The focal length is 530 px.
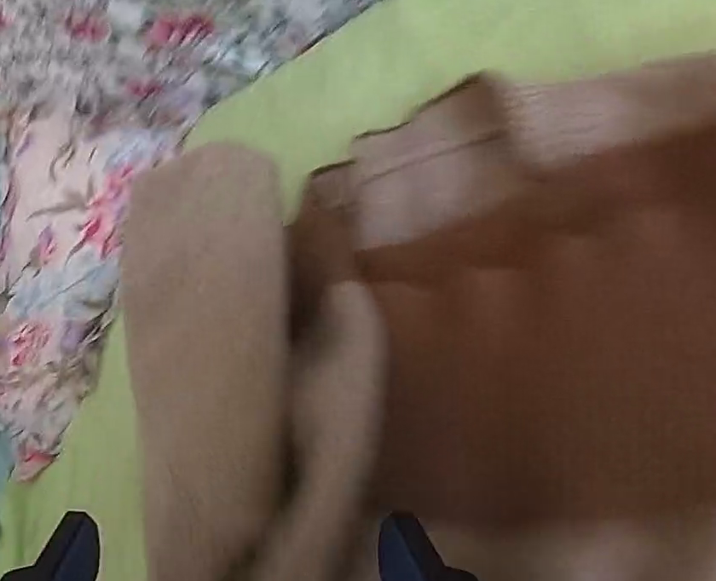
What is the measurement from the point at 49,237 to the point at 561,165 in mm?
465

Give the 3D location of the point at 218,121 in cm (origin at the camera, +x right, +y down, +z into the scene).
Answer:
(-10.8, -14.3, 41.0)

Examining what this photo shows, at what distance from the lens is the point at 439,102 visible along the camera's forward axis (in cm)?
20.9

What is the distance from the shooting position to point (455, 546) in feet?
0.47

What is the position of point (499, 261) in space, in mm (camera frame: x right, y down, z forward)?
(49, -11, 175)

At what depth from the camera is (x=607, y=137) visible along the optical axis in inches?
5.69

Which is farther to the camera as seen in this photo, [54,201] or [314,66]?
[54,201]

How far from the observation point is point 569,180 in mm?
156

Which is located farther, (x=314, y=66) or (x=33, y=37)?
(x=33, y=37)

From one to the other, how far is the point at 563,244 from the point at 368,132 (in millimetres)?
133

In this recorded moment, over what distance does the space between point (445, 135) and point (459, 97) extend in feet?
0.06

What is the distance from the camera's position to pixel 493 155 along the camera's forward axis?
0.589 feet

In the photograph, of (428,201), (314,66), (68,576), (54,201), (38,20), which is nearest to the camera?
(68,576)

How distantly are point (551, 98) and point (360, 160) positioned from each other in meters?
0.10

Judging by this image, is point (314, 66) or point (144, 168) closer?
point (314, 66)

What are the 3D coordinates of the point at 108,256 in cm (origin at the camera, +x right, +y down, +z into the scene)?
(-23.6, -3.8, 46.4)

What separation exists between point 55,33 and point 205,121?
174mm

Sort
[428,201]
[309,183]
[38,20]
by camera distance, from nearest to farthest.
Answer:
[428,201] < [309,183] < [38,20]

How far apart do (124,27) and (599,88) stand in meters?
0.38

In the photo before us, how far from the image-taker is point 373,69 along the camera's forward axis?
0.912ft

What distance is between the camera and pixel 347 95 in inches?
11.40

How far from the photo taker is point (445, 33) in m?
0.24

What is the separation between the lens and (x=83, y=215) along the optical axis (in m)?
0.45
